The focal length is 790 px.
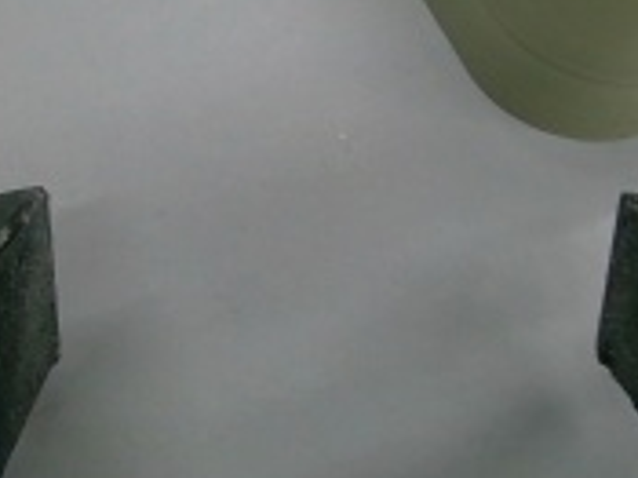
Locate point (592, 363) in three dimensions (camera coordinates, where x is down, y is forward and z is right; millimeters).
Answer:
(17, 116, 38)

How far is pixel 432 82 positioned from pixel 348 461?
0.209ft

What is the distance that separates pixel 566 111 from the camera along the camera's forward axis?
0.416ft

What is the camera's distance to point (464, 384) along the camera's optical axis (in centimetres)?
11.2

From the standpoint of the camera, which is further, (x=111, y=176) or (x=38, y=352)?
(x=111, y=176)

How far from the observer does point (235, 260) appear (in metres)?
0.116

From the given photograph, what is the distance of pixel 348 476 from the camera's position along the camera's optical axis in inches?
4.15

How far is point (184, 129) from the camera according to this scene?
0.124 meters

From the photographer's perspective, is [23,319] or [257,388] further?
[257,388]

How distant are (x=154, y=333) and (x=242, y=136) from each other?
35mm

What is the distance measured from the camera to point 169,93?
0.127m

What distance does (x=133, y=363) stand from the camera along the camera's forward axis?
0.355 ft

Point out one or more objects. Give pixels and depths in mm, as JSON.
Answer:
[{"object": "dish", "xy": [607, 16], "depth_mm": 111}]

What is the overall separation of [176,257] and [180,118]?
0.024 meters

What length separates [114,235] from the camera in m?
0.116

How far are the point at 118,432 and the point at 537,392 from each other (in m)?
0.057

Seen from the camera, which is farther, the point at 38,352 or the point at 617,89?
the point at 617,89

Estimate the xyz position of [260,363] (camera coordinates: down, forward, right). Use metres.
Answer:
(0.017, 0.110, -0.008)
